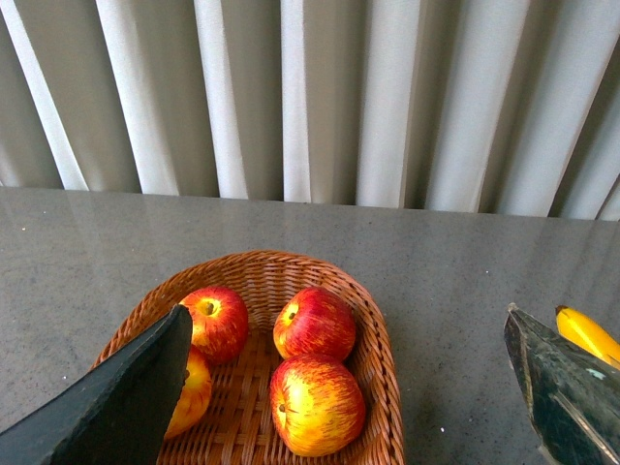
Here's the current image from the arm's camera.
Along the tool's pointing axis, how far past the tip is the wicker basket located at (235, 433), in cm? Approximately 11.3 centimetres
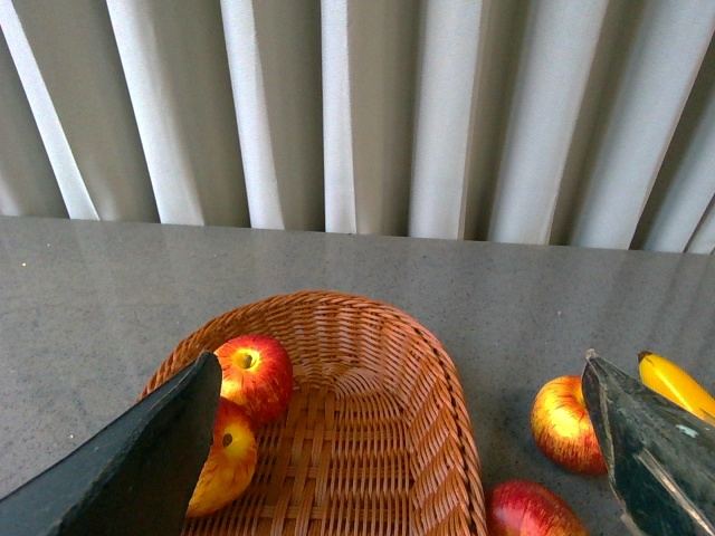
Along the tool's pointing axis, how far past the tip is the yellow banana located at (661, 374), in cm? Approximately 21.9 centimetres
